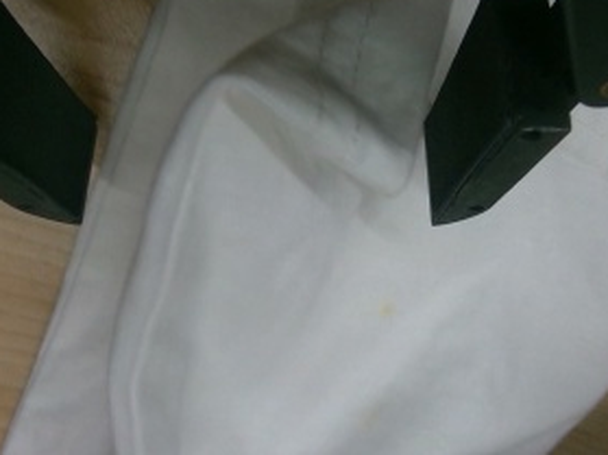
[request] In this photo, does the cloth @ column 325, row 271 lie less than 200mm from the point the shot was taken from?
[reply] yes
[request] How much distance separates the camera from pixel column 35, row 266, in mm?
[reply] about 121mm
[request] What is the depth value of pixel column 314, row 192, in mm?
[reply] about 102mm
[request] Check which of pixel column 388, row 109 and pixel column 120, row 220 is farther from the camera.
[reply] pixel column 120, row 220
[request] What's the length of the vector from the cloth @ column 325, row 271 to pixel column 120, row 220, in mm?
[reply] about 54mm
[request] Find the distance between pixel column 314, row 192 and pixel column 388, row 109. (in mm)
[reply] about 23mm
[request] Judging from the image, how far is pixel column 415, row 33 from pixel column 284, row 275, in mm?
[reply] about 59mm
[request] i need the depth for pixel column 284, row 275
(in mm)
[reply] about 112mm
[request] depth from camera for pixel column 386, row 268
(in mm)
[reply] about 124mm
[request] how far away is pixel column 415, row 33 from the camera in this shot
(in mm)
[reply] about 94mm
